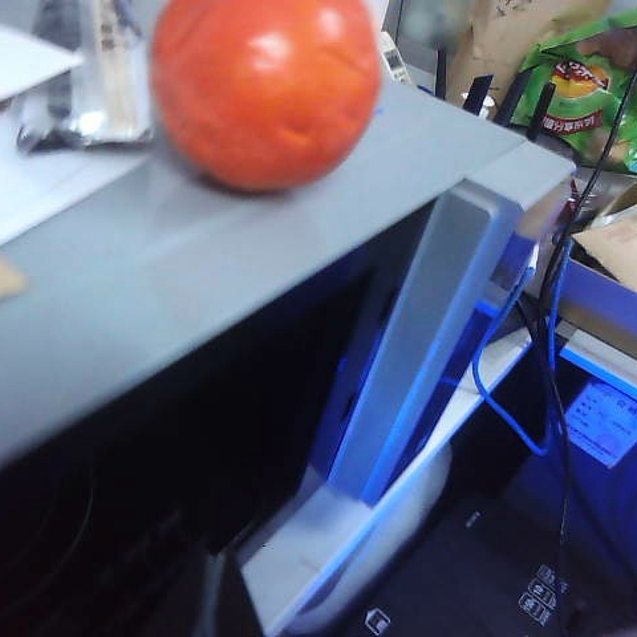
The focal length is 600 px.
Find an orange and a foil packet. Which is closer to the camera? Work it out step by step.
Orange: at (266, 82), depth ≈ 17.1 cm
Foil packet: at (84, 73), depth ≈ 25.0 cm
Compare the depths: 17.1 < 25.0
Closer: orange
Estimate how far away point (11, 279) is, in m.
0.16
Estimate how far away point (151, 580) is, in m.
0.32
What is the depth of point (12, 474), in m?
0.13
